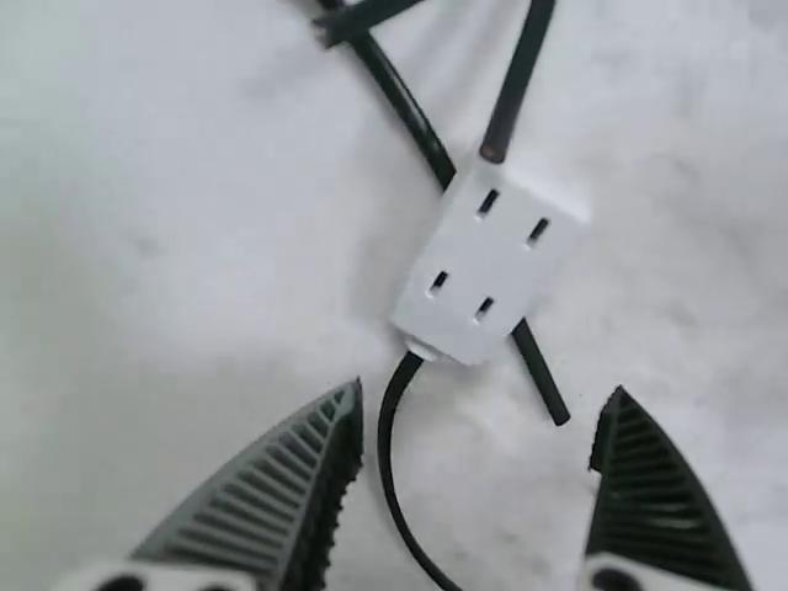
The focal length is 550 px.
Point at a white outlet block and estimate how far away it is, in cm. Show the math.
Position in the image: (505, 233)
Opposite edges: (450, 356), (528, 183)
Span in pixels = sqrt((528 - 450)^2 + (356 - 183)^2) = 190 px
True span ≈ 4.7 cm
Depth = focal length * true span / span in pixels = 550 * 4.7 / 190 = 13.6 cm
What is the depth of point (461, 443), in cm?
16.5
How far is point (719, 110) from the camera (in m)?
0.128
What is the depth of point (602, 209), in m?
0.138
